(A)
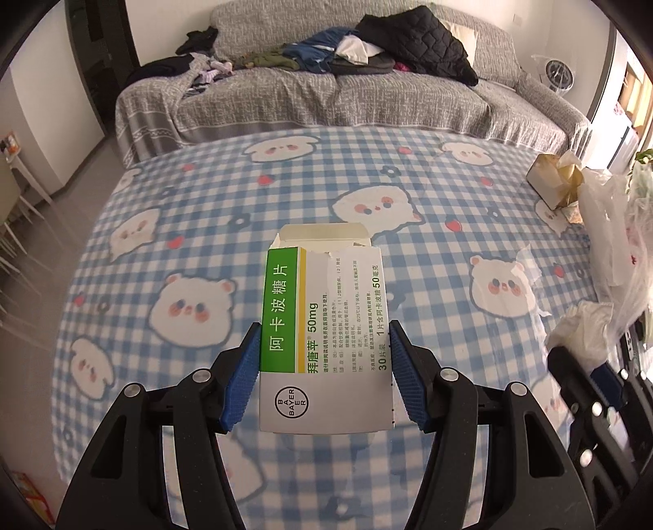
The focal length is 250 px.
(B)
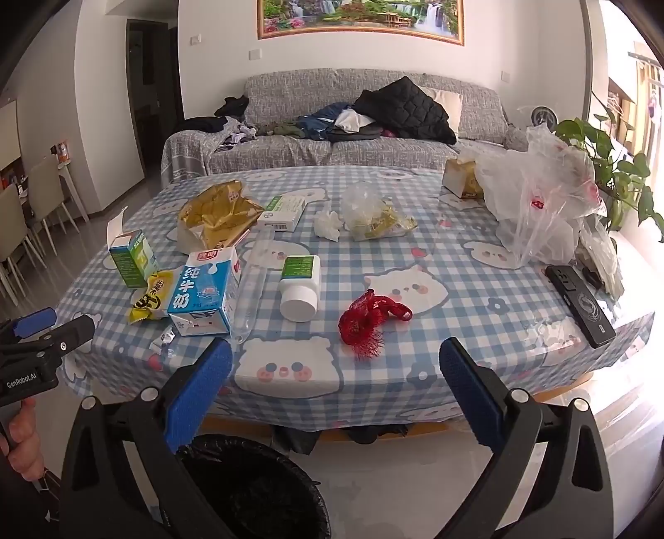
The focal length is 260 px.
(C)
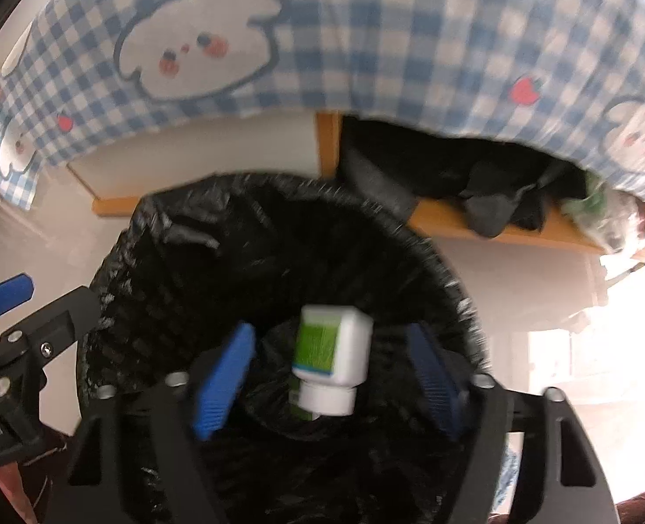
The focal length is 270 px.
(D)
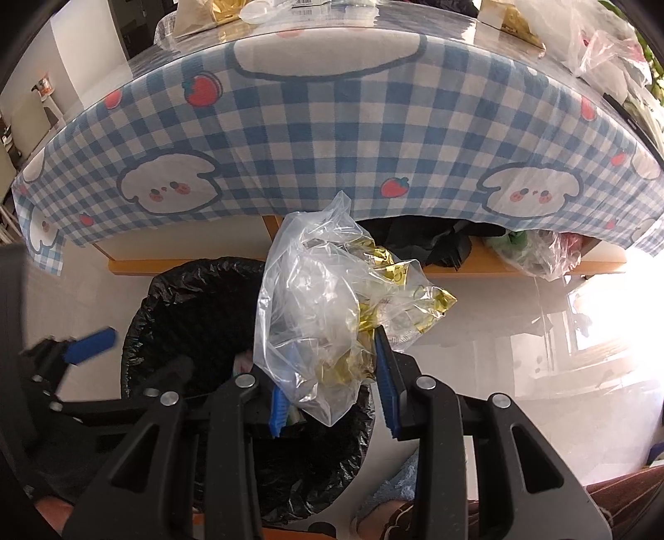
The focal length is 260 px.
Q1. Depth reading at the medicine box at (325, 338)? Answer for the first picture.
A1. Looks like 4.3 inches.

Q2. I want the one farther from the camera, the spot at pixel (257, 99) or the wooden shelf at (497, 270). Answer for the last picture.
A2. The wooden shelf at (497, 270) is more distant.

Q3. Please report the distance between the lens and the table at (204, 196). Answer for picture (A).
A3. The depth is 12.5 inches.

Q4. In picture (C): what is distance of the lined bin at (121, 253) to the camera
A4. It's roughly 6.5 inches from the lens.

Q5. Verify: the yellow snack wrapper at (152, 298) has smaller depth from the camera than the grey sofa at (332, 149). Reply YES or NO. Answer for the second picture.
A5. YES

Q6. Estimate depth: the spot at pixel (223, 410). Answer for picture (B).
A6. The spot at pixel (223, 410) sits about 11.0 inches away.

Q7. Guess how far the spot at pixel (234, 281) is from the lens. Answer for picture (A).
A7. 9.7 inches, roughly.

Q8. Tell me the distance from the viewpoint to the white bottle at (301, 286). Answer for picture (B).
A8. Close to 10.1 inches.

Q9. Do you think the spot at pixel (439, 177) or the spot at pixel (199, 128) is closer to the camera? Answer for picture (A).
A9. The spot at pixel (439, 177) is closer.

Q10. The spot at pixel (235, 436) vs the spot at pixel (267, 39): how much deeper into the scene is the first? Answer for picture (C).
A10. Around 6.3 inches deeper.

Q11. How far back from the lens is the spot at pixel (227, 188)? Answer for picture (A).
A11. Close to 12.7 inches.

